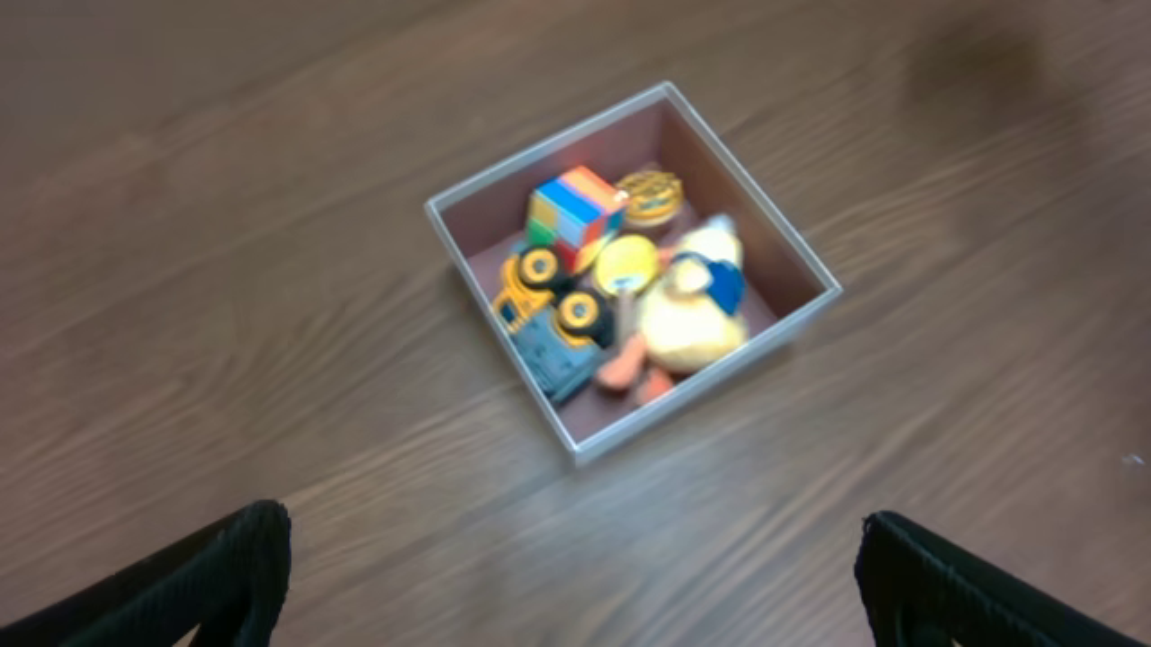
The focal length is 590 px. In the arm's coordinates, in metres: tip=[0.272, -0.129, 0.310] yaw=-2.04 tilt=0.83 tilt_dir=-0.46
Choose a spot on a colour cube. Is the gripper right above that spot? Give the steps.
Colour cube: at (578, 203)
Where the gripper would land: (578, 549)
Gap right in the image ≈ -0.002 m
Gap up in the image ≈ 0.230 m
Image right, in the arm's axes = (cos(yaw), sin(yaw)) = (cos(-2.04), sin(-2.04)) = (-0.452, -0.892)
Image up, in the arm's axes = (-sin(yaw), cos(yaw)) = (0.892, -0.452)
Move = gap right × image right + gap up × image up = -0.002 × (-0.452, -0.892) + 0.230 × (0.892, -0.452) = (0.206, -0.102) m
Goal = tip + move = (0.272, -0.129) + (0.206, -0.102) = (0.478, -0.231) m
Length of the move = √(0.206² + (-0.102)²) = 0.230 m
Lined up (within 0.02 m)? 0.230 ≥ 0.02, so no
